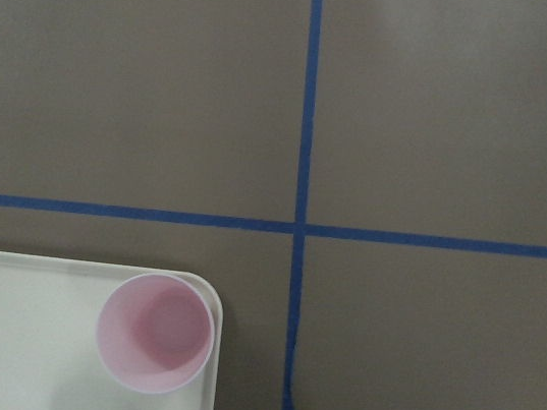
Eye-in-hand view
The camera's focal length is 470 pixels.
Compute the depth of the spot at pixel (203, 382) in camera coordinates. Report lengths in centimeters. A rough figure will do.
37 centimeters
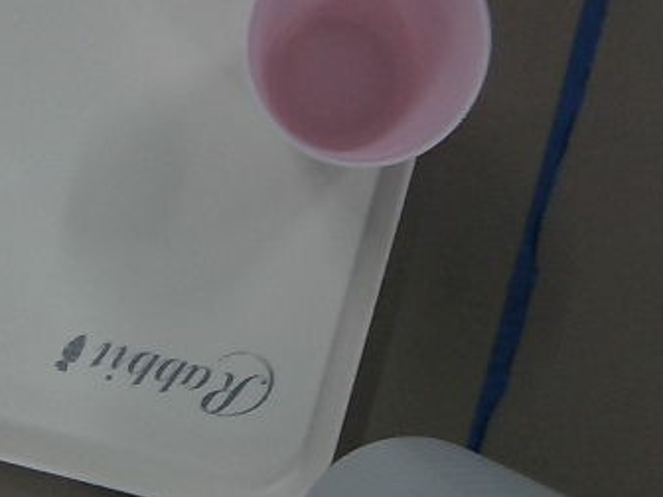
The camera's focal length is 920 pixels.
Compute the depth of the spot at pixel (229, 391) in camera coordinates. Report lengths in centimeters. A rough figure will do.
38 centimeters
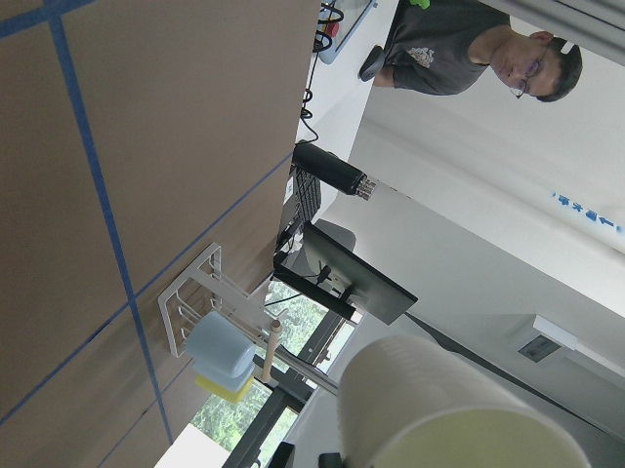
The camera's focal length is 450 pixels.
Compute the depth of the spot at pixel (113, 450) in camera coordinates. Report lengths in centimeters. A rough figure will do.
85 centimeters
